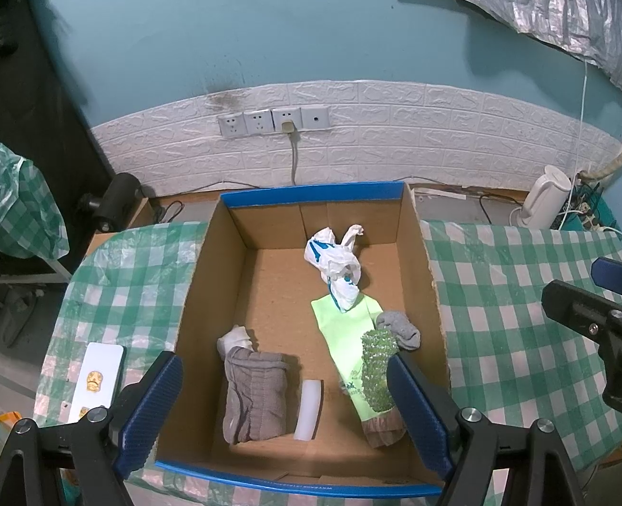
Judging by eye, the small grey sock near (400,329) is 11.0 inches from the camera.
Judging by eye, the white strip near (309,409) is 10.8 inches from the camera.
Judging by eye, the blue-edged cardboard box near (312,190) is 13.0 inches from the camera.
